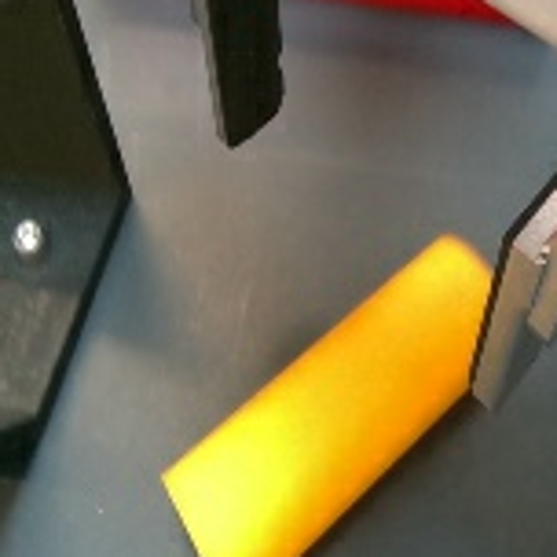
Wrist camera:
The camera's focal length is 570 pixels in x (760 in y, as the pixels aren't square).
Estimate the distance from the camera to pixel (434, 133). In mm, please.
226

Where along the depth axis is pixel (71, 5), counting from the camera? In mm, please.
179

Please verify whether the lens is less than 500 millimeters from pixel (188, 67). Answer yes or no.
yes

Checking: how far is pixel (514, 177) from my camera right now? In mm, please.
211

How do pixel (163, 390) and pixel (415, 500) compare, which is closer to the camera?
pixel (415, 500)

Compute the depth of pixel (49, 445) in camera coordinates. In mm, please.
176

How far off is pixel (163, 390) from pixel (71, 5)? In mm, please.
90

